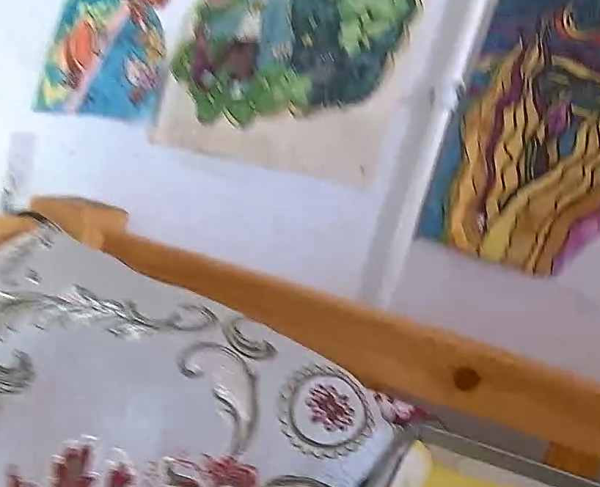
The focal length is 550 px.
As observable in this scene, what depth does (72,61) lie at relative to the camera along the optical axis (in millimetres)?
653

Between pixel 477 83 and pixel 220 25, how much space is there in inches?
11.02

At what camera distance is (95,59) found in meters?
0.633

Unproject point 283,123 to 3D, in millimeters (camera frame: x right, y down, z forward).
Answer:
(-19, -118, 526)

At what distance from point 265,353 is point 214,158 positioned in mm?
268

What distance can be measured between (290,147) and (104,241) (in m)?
0.210

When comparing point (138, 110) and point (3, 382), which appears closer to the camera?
point (3, 382)

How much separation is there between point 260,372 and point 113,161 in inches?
15.10

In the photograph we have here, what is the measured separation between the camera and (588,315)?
0.416 meters

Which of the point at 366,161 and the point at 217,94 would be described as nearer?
the point at 366,161

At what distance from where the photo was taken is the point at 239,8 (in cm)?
54.9

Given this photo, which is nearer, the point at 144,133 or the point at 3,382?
the point at 3,382

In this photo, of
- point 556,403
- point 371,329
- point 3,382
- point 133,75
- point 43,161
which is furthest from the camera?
point 43,161

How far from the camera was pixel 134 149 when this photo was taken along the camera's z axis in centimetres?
59.9

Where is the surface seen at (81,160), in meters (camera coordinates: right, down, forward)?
(-0.272, -0.112, 0.636)

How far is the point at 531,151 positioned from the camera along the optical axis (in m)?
0.436

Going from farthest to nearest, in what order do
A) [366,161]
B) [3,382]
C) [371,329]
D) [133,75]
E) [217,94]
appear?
[133,75], [217,94], [366,161], [371,329], [3,382]

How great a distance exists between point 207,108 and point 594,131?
1.236ft

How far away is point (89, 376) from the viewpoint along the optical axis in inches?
11.73

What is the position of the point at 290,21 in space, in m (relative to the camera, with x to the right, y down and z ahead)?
(-0.019, -0.227, 0.525)

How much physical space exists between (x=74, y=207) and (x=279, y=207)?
21.5 centimetres

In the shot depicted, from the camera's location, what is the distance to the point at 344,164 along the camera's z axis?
50.2cm

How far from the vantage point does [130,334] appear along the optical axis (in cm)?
32.8
